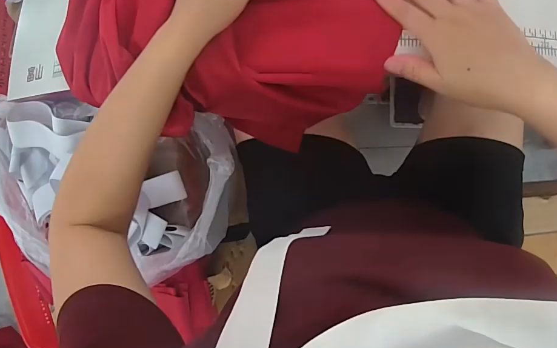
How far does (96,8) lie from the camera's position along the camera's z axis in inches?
13.85

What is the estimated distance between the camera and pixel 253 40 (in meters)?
0.313

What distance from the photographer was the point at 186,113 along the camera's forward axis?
0.378 m

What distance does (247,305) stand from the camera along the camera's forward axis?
20.4cm

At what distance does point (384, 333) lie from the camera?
16.0 cm

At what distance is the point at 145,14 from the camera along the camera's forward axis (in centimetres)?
31.2

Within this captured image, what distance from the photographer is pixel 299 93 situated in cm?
34.9

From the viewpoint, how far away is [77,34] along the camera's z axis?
0.361 meters

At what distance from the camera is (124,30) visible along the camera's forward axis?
0.326m

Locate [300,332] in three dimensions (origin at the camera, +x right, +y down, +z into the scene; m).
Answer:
(0.008, 0.081, 0.181)
